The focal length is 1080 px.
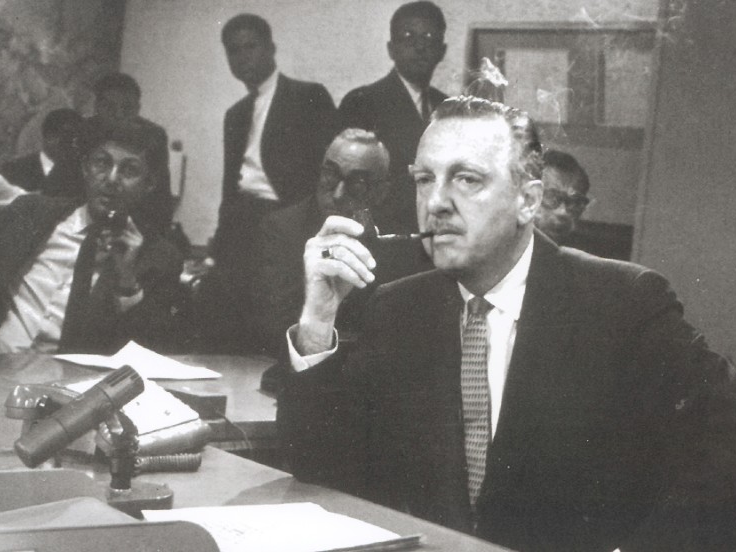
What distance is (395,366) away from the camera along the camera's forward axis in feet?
6.91

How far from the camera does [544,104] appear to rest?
307 cm

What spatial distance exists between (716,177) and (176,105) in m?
1.65

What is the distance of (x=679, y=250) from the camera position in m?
2.91

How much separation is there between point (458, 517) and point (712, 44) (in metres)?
1.57

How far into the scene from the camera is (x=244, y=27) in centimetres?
343

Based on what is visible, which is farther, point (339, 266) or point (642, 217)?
point (642, 217)

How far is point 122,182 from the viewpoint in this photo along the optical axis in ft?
10.9

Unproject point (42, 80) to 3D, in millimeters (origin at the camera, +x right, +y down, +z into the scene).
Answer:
(-969, -582, 3189)

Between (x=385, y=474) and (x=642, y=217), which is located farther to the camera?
(x=642, y=217)

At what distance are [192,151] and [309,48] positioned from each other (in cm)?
49

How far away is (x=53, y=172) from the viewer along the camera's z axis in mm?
3225

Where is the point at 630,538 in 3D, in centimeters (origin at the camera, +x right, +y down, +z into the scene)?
(47, 47, 196)

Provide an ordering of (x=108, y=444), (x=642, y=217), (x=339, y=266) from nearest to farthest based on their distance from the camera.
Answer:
(x=108, y=444) → (x=339, y=266) → (x=642, y=217)

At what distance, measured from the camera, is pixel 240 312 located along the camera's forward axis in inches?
135

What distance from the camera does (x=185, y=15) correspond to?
3437mm

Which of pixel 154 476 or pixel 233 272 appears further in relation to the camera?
pixel 233 272

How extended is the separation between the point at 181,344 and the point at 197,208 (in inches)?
17.0

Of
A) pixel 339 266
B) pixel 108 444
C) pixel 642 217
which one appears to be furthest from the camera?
pixel 642 217

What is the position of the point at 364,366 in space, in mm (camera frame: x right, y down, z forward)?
(-7, 177, 2112)

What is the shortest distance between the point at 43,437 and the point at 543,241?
3.47 ft

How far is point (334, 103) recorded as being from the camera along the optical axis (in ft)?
11.0

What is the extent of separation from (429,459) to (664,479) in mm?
446
